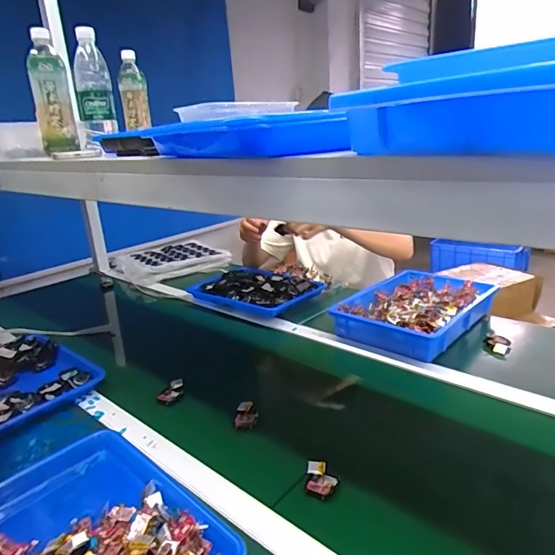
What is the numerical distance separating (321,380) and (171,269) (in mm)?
574

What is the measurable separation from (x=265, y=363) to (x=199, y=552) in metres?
0.763

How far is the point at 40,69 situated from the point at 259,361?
0.833 meters

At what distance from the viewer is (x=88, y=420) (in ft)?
2.425

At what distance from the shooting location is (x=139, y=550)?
46.6cm

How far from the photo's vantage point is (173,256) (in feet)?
4.950

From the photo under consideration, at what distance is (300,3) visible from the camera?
2.463 meters

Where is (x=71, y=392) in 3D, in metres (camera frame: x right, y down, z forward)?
(-0.351, 0.196, 0.760)

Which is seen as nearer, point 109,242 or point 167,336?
point 167,336

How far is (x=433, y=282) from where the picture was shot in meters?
1.089

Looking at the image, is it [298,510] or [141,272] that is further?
[141,272]

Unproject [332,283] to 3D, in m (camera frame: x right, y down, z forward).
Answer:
(0.151, 0.017, 1.226)

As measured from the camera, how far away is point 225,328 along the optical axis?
4.156 feet

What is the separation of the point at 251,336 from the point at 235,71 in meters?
1.649

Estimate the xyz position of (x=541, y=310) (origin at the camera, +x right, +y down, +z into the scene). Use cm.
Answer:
(151.0, 19.0, 253.6)

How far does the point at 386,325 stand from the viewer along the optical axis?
2.804 feet

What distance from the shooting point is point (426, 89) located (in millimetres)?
266

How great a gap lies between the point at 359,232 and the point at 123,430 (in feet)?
2.143

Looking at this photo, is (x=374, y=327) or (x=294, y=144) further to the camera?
(x=374, y=327)

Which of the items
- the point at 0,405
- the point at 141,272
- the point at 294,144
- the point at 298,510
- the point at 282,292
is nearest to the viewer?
the point at 294,144

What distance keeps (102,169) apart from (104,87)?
34.7 centimetres

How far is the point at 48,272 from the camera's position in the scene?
6.334ft

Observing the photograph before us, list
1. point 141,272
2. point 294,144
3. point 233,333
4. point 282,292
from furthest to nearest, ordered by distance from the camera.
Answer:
point 141,272 → point 233,333 → point 282,292 → point 294,144
